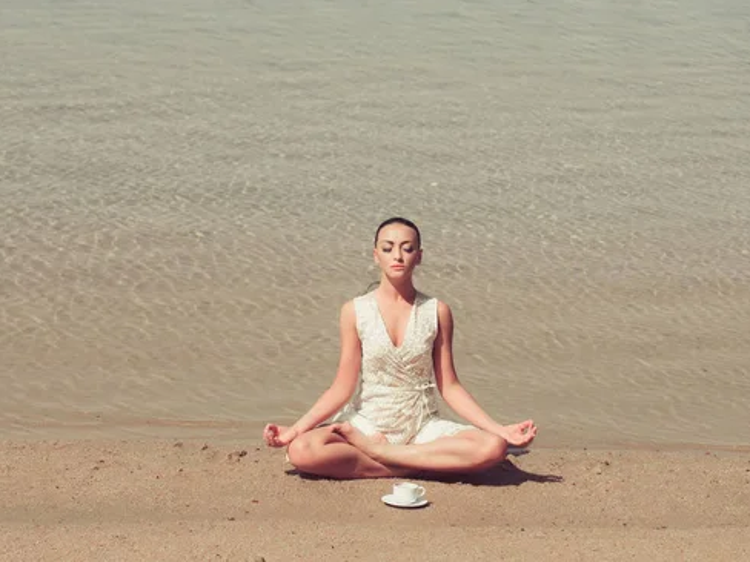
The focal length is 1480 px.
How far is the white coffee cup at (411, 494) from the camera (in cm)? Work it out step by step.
Endpoints: (392, 491), (426, 494)
Real span ≈ 13.1 cm
Span in pixels = sqrt((426 - 392)^2 + (494 - 491)^2) = 34 px
Depth = focal length * real span / span in pixels = 1480 * 13.1 / 34 = 570.2 cm
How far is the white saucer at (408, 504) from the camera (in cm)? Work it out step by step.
Endpoints: (381, 499), (429, 504)
Real span ≈ 18.5 cm
Span in pixels = sqrt((429 - 381)^2 + (504 - 499)^2) = 48 px
Depth = focal length * real span / span in pixels = 1480 * 18.5 / 48 = 570.4 cm
